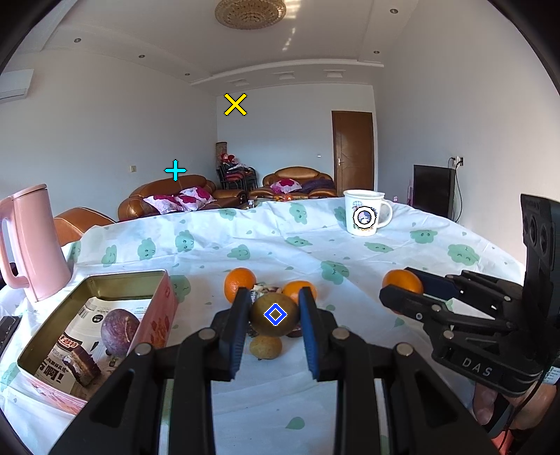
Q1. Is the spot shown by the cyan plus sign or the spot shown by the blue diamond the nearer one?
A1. spot shown by the blue diamond

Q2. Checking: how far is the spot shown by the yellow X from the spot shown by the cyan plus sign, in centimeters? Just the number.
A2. 228

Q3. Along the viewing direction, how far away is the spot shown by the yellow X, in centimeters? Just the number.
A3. 417

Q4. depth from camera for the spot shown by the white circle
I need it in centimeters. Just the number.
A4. 45

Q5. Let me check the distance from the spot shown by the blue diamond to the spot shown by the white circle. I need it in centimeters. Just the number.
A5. 41

